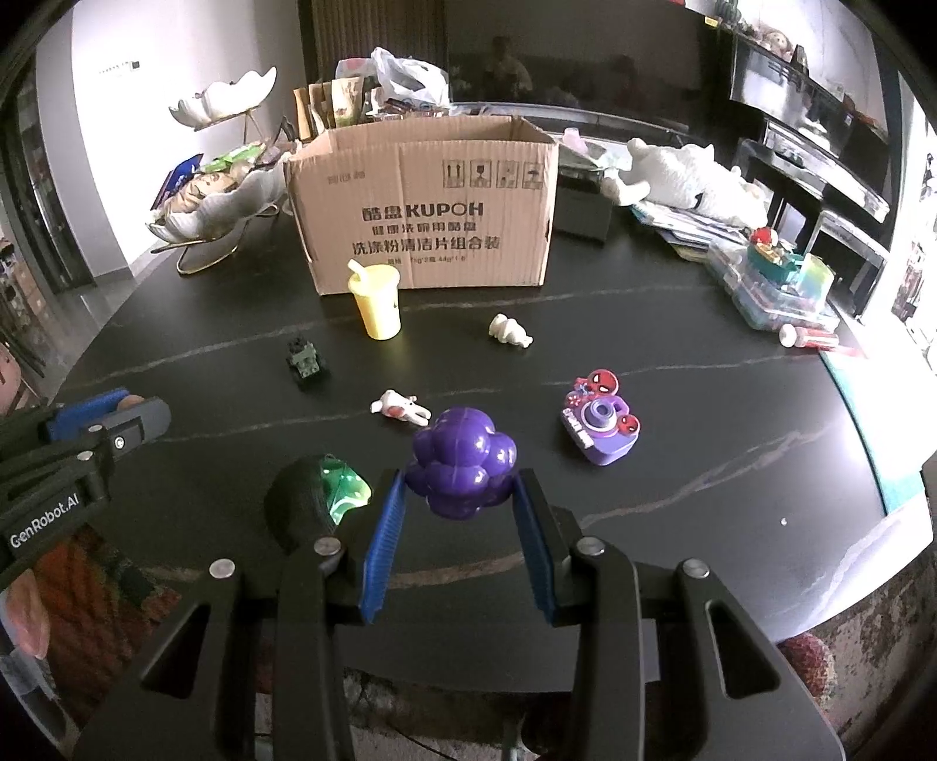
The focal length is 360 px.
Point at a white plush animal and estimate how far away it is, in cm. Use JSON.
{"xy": [681, 178], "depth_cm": 40.1}
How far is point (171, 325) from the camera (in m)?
0.34
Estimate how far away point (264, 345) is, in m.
0.31
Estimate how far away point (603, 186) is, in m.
0.43
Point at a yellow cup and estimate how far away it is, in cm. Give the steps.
Location: (372, 284)
Endpoints: (355, 300), (397, 299)
Size in the image = sqrt((397 - 355)^2 + (300 - 299)^2) = 42 px
True size: about 3.3 cm
Distance from the camera = focal length * true size / size in the image = 360 * 3.3 / 42 = 28.3 cm
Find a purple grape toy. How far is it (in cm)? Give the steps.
Location: (463, 463)
Endpoints: (426, 427), (499, 503)
Size in the image = sqrt((499 - 426)^2 + (503 - 427)^2) = 105 px
True size: about 3.4 cm
Distance from the camera = focal length * true size / size in the image = 360 * 3.4 / 105 = 11.7 cm
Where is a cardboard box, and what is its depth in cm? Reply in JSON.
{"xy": [450, 199], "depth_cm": 27.2}
